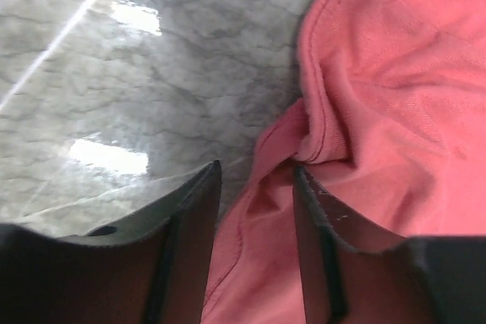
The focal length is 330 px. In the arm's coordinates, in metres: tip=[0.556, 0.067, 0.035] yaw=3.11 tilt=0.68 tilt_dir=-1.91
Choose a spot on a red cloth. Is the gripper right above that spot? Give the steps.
Red cloth: at (416, 119)
Where the gripper would land: (251, 162)
Error right in the picture ≈ 0.083 m
Error up in the picture ≈ 0.021 m
Picture right, in the arm's axes = (cos(yaw), sin(yaw)) = (cos(3.11), sin(3.11)) = (-1.000, 0.032)
Picture up, in the arm's axes = (-sin(yaw), cos(yaw)) = (-0.032, -1.000)
Move = error right × picture right + error up × picture up = 0.083 × (-1.000, 0.032) + 0.021 × (-0.032, -1.000) = (-0.084, -0.018) m
Goal = tip + move = (0.556, 0.067) + (-0.084, -0.018) = (0.472, 0.049) m
Distance to move = √((-0.084)² + (-0.018)²) = 0.086 m
Lined up (within 0.02 m)? 0.086 ≥ 0.02, so no
